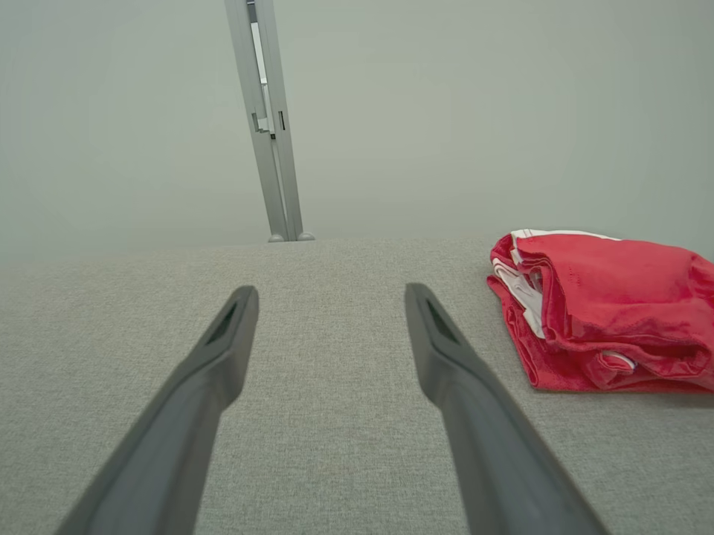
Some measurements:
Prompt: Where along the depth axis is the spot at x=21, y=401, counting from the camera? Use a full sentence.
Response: The spot at x=21, y=401 has a depth from the camera of 27.4 cm.

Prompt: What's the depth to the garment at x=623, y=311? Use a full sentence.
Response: Judging by eye, the garment at x=623, y=311 is 26.4 cm from the camera.

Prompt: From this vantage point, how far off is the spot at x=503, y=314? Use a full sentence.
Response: The distance between the camera and the spot at x=503, y=314 comes out to 34.0 cm.

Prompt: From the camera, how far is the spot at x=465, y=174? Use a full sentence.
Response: Measured from the camera, the spot at x=465, y=174 is 76.4 cm away.

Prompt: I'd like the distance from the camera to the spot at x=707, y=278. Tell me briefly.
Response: The spot at x=707, y=278 is at a depth of 30.6 cm.

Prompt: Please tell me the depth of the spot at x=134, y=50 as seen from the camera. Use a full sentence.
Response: The spot at x=134, y=50 appears at a camera distance of 62.1 cm.

